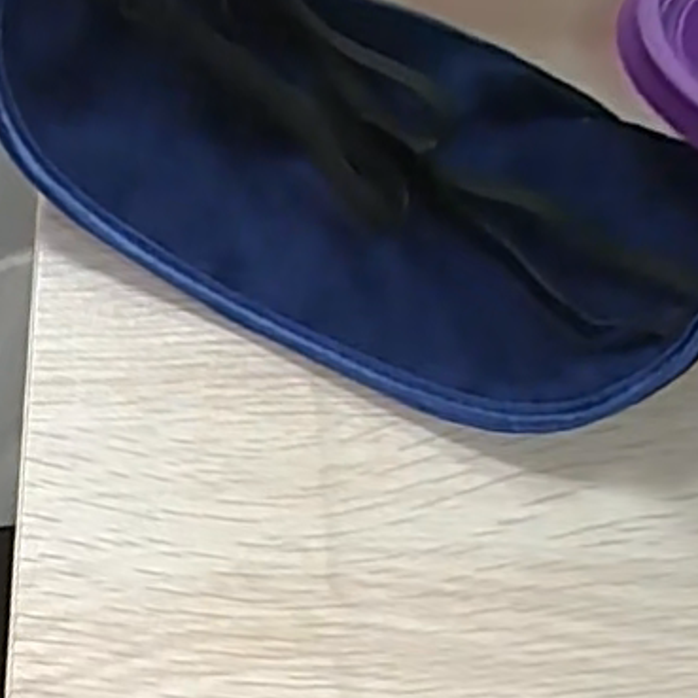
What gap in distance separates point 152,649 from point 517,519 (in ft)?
0.25

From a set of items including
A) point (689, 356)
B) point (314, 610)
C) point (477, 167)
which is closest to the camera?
point (314, 610)

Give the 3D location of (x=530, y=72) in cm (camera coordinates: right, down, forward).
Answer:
(4.0, -6.2, 25.5)

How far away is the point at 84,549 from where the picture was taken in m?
0.20

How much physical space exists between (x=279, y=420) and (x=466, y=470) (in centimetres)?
3.9

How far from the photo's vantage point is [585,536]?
213 millimetres

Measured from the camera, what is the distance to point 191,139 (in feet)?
0.80

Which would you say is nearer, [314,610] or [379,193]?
[314,610]

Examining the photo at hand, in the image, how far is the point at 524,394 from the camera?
0.729 feet

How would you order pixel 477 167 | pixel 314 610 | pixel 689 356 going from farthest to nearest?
pixel 477 167, pixel 689 356, pixel 314 610

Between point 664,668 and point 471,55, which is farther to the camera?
point 471,55

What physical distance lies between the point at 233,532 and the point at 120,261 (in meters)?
0.07

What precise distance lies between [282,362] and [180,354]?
0.070 feet

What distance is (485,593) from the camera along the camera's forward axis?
8.02 inches

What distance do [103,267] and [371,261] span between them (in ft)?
0.19

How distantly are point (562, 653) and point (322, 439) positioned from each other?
0.200ft

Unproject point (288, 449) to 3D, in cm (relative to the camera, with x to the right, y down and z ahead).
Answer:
(-1.2, 2.0, 21.5)

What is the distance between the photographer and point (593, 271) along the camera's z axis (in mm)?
233

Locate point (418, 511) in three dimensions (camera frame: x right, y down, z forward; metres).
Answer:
(0.013, 0.032, 0.211)

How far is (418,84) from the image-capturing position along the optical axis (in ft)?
0.79

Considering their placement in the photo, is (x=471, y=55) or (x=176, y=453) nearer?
(x=176, y=453)

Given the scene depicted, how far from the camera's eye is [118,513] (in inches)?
7.99

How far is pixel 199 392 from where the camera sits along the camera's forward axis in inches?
8.67
